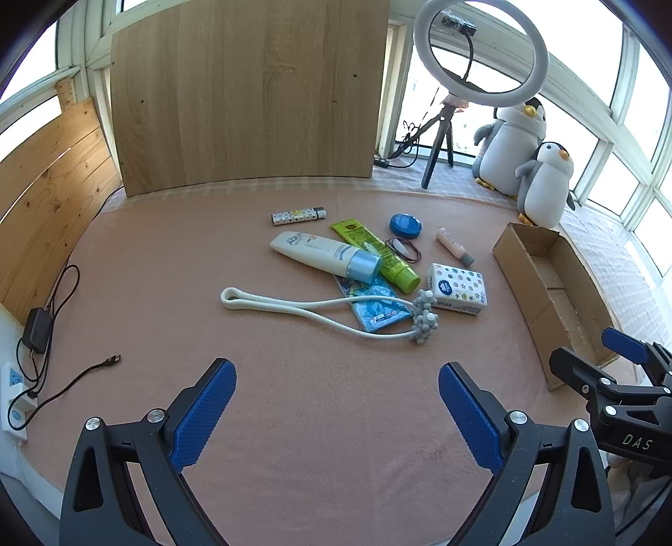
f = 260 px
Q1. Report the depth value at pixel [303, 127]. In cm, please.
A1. approx. 41 centimetres

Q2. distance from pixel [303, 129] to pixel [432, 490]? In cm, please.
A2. approx. 55 centimetres

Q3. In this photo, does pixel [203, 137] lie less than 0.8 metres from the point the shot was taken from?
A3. yep

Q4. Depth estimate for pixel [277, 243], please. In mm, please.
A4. approx. 329 millimetres

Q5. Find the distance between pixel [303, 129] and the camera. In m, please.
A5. approx. 0.41 metres

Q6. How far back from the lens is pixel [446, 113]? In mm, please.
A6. approx. 417 millimetres

